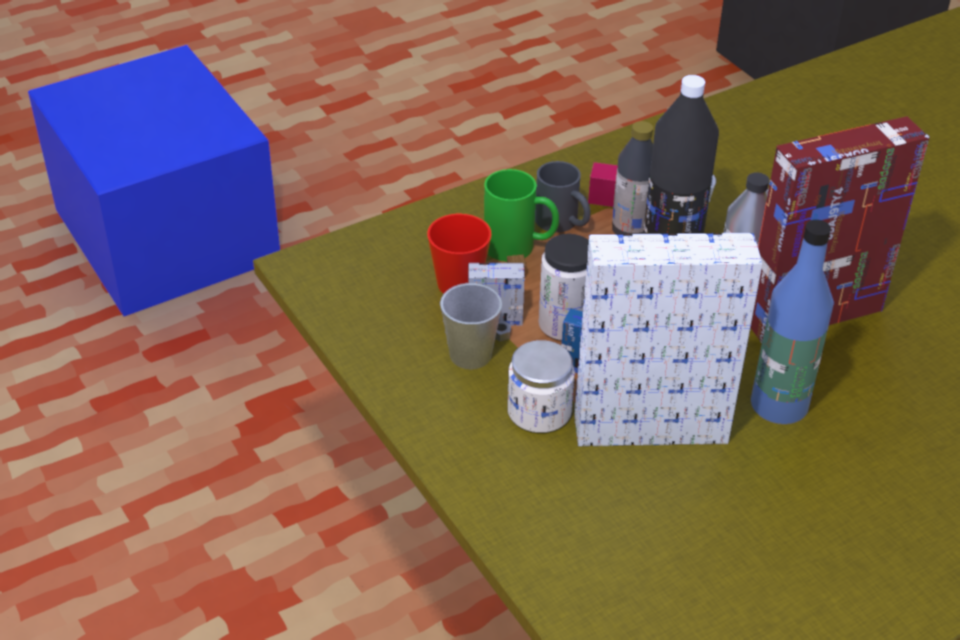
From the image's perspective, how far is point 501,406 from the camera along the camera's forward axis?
1.903 m

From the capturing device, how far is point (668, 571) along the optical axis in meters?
1.706

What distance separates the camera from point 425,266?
2.113m

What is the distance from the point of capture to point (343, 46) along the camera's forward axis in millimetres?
3934

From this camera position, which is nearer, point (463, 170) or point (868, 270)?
point (868, 270)

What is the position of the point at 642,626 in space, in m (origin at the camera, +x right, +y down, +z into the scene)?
(0.187, 0.352, 1.647)

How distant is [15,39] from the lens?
394.0 centimetres

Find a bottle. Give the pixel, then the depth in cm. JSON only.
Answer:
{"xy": [795, 333], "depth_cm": 177.8}

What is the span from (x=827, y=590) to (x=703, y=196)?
0.597 meters

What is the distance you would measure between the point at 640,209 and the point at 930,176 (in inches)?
20.32

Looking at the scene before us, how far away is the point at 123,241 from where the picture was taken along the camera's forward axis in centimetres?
298.8

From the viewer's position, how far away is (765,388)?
6.110 ft

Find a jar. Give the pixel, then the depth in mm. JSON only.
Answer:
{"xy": [540, 386], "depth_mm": 1810}

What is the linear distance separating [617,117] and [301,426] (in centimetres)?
131.2

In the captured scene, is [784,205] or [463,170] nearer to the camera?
[784,205]

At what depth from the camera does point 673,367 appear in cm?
176.1

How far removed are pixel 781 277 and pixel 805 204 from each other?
0.396ft

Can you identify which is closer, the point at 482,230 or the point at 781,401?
the point at 781,401

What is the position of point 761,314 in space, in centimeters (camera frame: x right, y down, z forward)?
(38.9, -0.8, 197.9)
